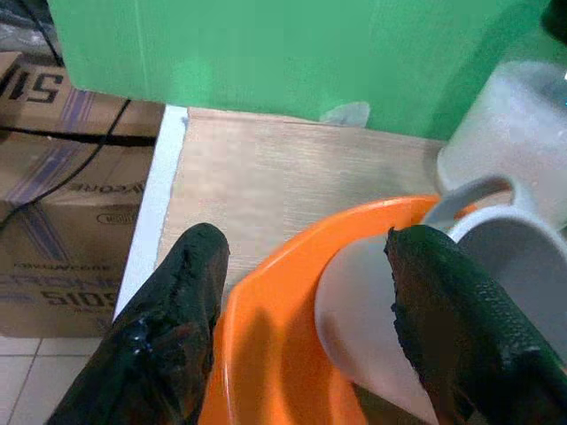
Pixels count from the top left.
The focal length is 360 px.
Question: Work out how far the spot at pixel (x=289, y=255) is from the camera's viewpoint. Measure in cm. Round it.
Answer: About 17 cm

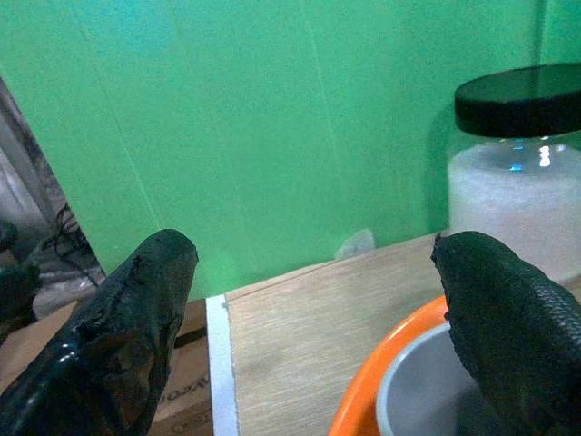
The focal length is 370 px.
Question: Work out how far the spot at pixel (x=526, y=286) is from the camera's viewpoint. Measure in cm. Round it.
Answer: About 7 cm

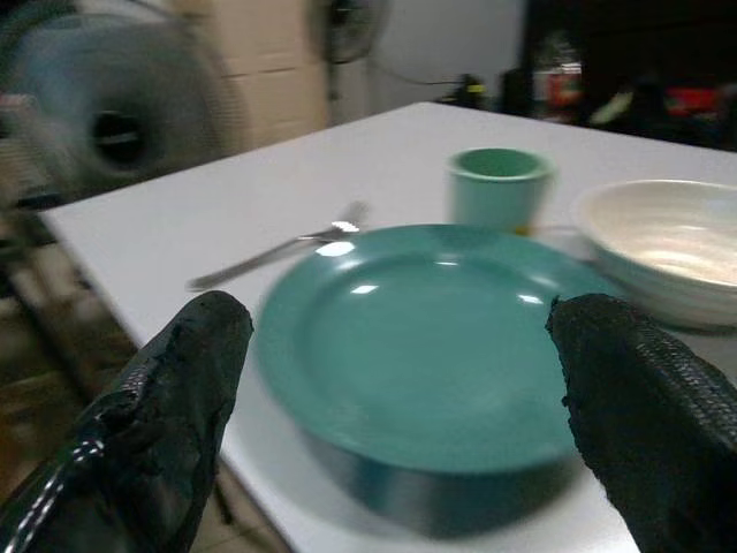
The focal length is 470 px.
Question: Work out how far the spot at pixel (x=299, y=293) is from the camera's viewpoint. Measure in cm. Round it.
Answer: About 32 cm

